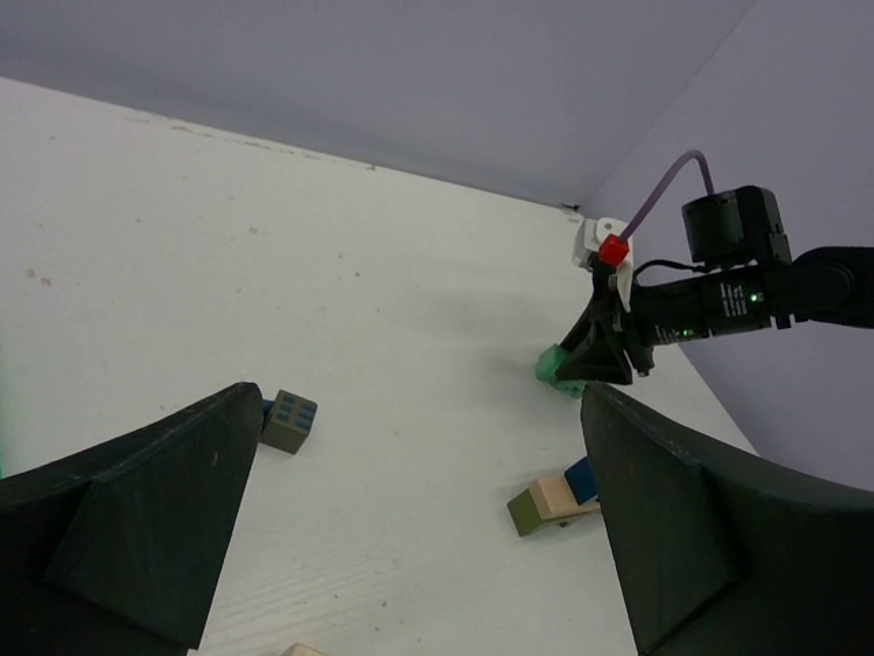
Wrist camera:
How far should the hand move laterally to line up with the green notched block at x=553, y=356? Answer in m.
Should be 0.12m right.
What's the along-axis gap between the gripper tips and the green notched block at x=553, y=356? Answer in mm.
The green notched block at x=553, y=356: 271mm.
